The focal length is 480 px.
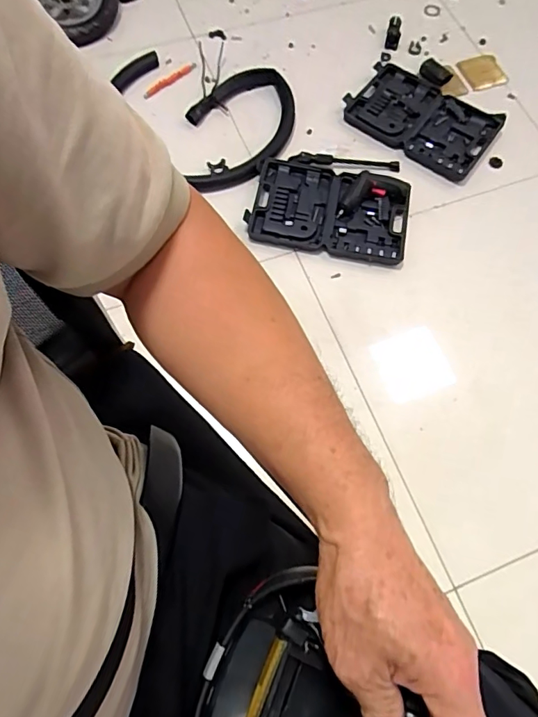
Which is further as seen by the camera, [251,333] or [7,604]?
[251,333]

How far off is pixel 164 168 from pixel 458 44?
1.536 m

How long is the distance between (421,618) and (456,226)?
1129 mm

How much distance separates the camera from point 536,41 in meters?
1.387

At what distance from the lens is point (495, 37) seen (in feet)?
4.527

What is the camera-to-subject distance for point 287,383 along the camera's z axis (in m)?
0.283

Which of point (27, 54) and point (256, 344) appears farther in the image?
point (256, 344)

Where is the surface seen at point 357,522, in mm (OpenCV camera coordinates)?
(49, 90, 264)

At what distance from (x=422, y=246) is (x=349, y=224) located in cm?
19.2

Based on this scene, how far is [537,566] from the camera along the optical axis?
2.974 feet

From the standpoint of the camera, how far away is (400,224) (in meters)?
1.167

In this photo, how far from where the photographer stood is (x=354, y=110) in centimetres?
129.9

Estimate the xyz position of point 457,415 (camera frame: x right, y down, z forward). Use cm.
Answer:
(40.0, 12.0, 101.2)

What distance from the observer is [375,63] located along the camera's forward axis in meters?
1.332

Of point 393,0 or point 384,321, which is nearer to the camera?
point 384,321

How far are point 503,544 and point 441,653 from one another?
805 millimetres

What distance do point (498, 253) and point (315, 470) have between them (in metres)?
1.081

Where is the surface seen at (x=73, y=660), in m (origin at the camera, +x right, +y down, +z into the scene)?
(-0.098, 0.151, 0.239)

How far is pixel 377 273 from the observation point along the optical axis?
1147mm

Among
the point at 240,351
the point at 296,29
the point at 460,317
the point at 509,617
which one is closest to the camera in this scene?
the point at 240,351

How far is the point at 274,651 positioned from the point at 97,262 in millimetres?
269

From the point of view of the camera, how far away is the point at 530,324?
109.8 cm

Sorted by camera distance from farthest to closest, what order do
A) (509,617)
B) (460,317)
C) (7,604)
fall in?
(460,317) → (509,617) → (7,604)
